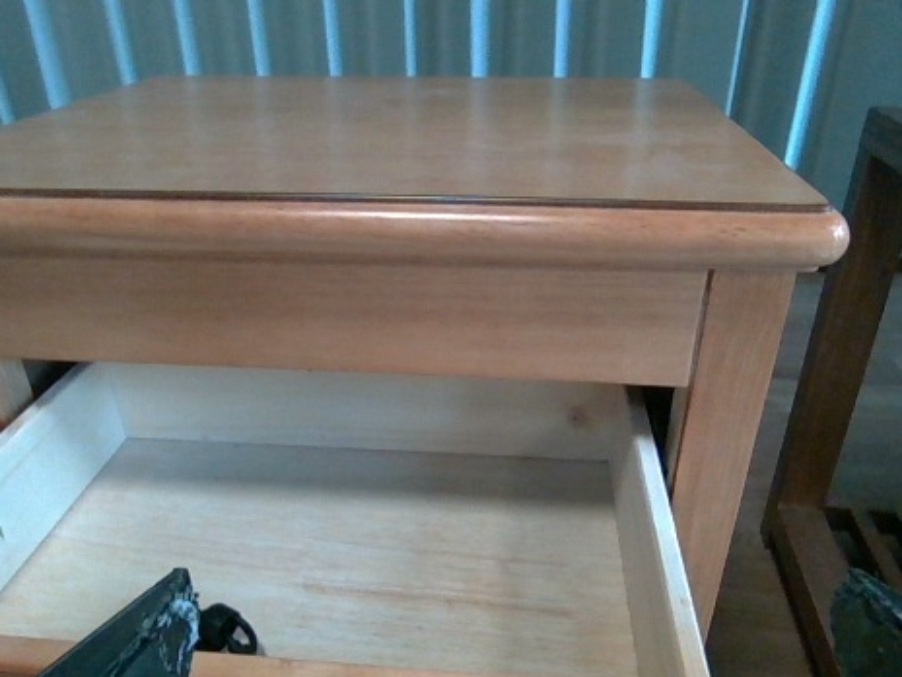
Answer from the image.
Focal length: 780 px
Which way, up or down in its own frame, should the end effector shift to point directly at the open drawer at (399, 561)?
down
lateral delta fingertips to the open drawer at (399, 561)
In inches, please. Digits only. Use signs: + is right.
-1.2
